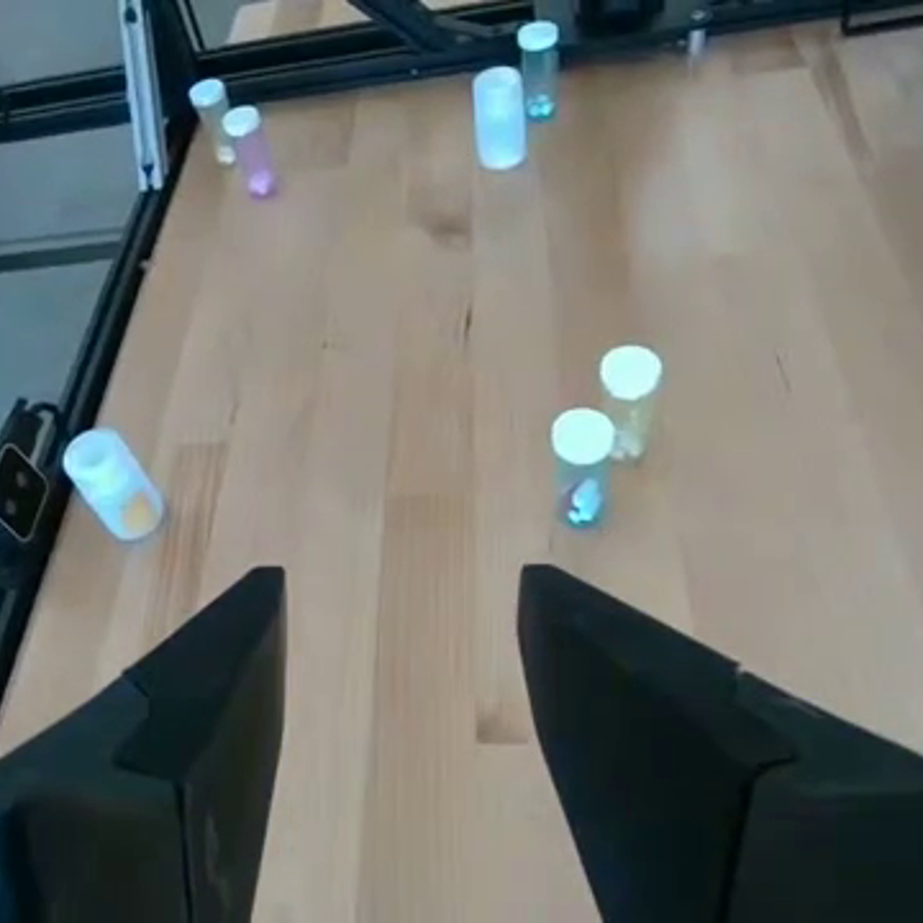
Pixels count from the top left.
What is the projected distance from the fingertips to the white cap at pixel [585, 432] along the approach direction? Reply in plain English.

9.9 inches or so.

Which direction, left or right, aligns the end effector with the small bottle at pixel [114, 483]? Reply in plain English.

Left, as far as I can tell.

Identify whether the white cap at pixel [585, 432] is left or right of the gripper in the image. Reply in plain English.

The answer is right.

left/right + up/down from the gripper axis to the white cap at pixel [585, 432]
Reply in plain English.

Move the gripper 3.8 inches to the right and 2.5 inches down.

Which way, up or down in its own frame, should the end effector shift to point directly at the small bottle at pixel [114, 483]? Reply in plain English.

Go down.

